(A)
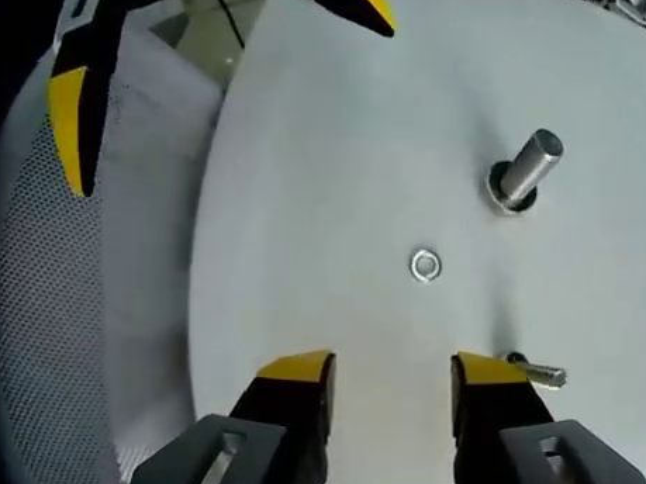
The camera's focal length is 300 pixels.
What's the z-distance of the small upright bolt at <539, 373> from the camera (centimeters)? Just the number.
10.0
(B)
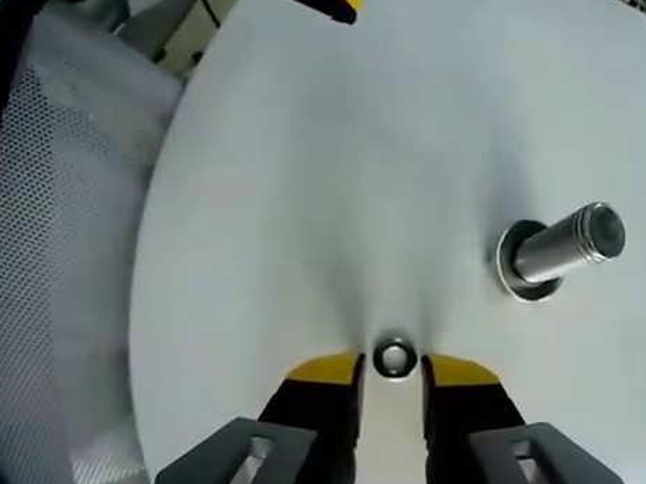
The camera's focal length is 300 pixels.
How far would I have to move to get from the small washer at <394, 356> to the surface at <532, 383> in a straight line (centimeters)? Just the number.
7.1
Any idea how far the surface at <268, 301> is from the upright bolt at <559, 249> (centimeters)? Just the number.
12.4
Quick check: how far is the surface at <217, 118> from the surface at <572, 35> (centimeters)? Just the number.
30.0
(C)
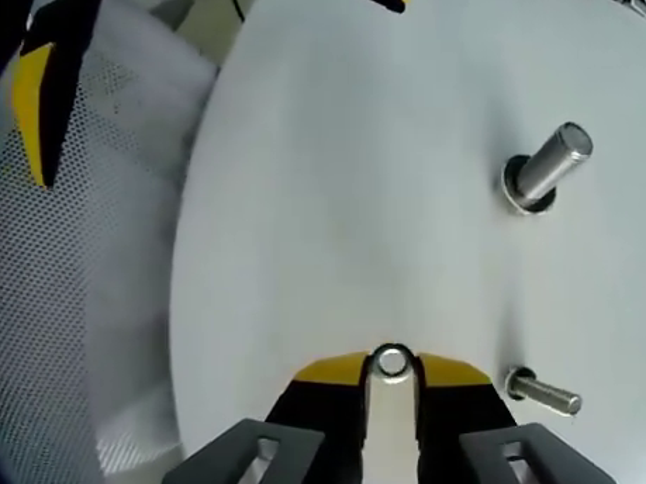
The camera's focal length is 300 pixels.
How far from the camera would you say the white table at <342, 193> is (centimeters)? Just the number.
16.8
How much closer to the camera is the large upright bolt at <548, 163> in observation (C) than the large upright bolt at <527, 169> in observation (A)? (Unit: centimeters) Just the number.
2.2
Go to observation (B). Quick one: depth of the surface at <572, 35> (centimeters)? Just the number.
14.3
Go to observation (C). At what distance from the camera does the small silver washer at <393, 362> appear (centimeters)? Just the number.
12.5
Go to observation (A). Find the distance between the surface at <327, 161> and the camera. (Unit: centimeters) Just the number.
20.1
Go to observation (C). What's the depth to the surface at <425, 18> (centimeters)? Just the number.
19.5
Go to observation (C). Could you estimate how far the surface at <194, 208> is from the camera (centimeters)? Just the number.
18.5
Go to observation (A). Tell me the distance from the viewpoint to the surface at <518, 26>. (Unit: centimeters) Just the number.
21.5
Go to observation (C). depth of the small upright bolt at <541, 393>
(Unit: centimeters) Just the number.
9.2
